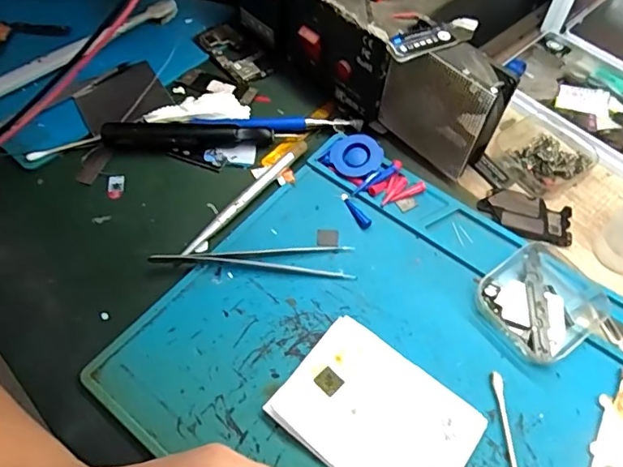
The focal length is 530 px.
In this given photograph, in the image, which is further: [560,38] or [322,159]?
[560,38]

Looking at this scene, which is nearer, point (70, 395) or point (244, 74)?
point (70, 395)

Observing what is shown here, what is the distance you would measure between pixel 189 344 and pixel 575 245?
0.873ft

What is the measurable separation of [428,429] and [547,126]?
0.259 m

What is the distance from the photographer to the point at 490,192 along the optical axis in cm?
38.5

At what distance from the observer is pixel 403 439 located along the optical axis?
0.285 m

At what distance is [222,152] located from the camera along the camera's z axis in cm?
39.6

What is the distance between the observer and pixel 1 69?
43.5 centimetres

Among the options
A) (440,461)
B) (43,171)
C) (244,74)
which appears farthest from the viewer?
(244,74)

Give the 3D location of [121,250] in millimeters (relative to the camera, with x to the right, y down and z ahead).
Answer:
(-127, 11, 351)

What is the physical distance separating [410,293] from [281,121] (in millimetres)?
168

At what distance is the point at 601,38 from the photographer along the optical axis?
540 millimetres

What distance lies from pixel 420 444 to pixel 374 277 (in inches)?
4.14

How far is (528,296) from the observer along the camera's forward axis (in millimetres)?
325

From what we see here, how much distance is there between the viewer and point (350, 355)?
310mm

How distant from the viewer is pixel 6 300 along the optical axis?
32.8cm

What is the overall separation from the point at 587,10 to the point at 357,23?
25.8 centimetres

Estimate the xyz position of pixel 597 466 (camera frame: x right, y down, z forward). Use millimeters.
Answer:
(152, 124, 280)

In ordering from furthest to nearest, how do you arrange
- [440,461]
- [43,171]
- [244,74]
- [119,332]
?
[244,74], [43,171], [119,332], [440,461]

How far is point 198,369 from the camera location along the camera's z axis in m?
0.305

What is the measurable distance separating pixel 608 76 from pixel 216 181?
0.342m

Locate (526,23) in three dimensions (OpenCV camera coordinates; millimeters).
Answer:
(196, -191, 480)

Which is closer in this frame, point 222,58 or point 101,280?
point 101,280
